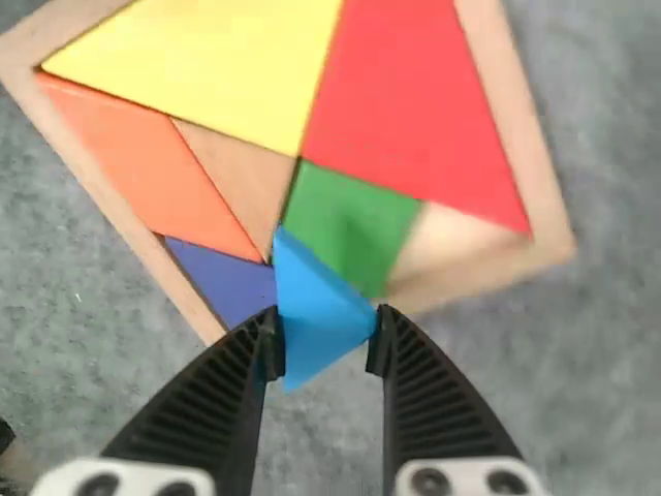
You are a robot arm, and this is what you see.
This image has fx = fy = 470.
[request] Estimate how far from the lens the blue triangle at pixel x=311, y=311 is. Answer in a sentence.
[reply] Along the camera's viewing axis, the blue triangle at pixel x=311, y=311 is 4.8 in out.
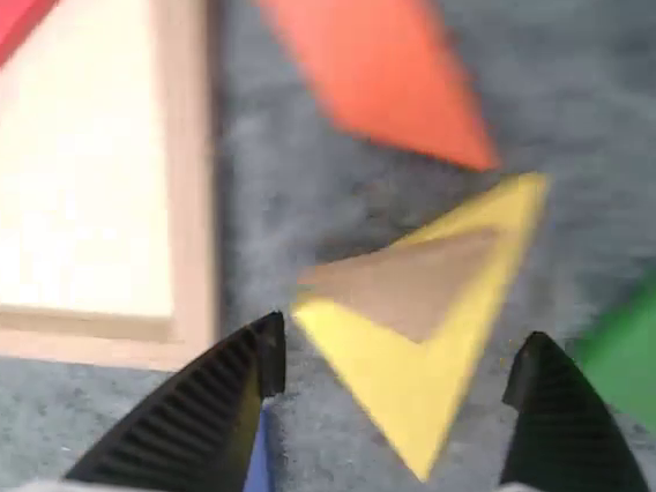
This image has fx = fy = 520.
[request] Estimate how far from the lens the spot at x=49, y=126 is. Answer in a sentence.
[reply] Along the camera's viewing axis, the spot at x=49, y=126 is 4.6 in out.
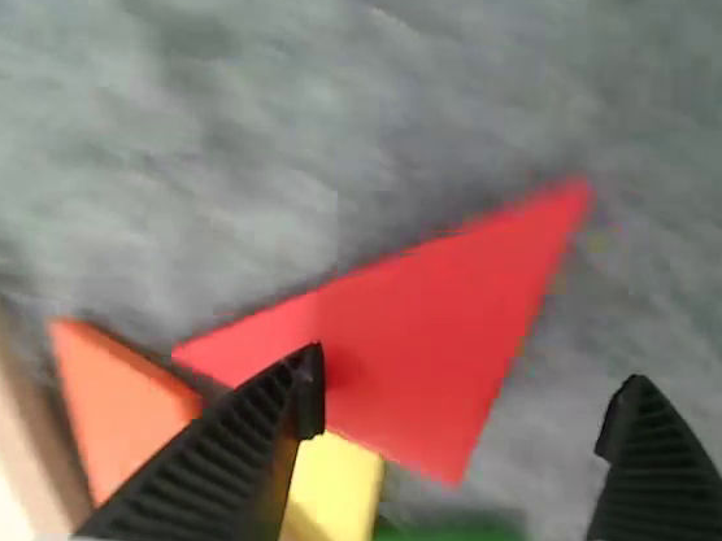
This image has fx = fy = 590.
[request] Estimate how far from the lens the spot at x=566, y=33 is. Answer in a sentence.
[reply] Along the camera's viewing axis, the spot at x=566, y=33 is 4.4 in out.
